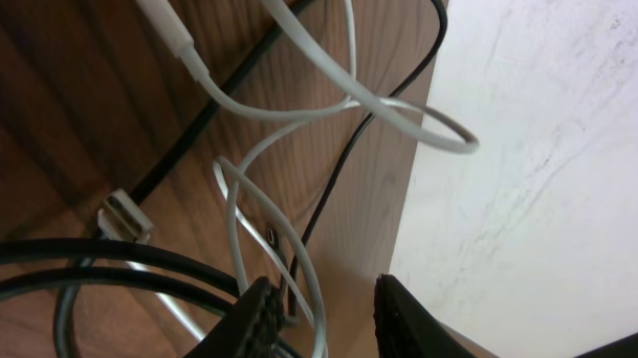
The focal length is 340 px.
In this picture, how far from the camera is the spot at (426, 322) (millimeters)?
about 69 millimeters

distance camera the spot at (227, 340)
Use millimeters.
about 62 millimeters

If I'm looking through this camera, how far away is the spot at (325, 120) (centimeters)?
about 20.6 centimeters

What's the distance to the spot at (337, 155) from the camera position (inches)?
about 9.6 inches

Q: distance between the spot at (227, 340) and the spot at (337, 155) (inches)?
about 7.5 inches

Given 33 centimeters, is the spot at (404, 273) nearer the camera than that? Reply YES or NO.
NO

